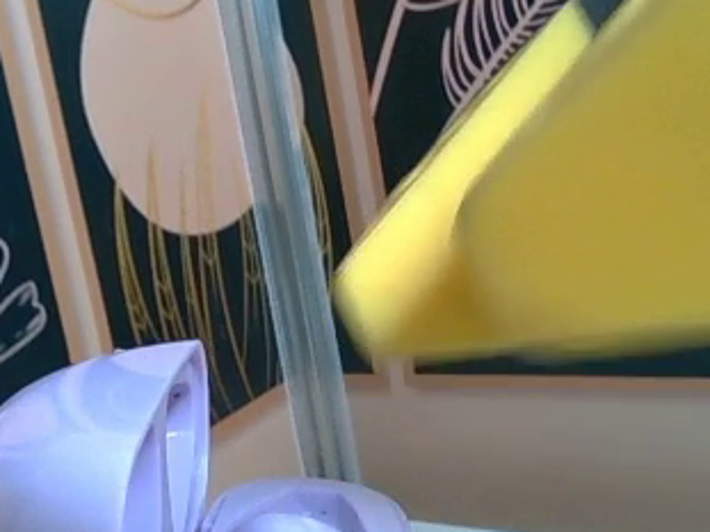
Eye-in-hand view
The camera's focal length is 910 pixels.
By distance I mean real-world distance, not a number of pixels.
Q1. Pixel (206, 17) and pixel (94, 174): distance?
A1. It's about 20.8 centimeters.

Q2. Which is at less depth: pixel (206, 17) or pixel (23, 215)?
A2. I'd say pixel (23, 215).

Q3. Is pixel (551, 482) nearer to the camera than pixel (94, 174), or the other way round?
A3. Should be pixel (94, 174).

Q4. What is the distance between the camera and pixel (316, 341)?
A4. It's roughly 86.7 centimeters from the lens.

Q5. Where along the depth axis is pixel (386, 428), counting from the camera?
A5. Pixel (386, 428) sits about 87.1 centimeters away.

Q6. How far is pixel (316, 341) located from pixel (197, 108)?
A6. Around 24.8 centimeters, point to point.

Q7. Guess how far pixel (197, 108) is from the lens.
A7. It's about 77.7 centimeters away.

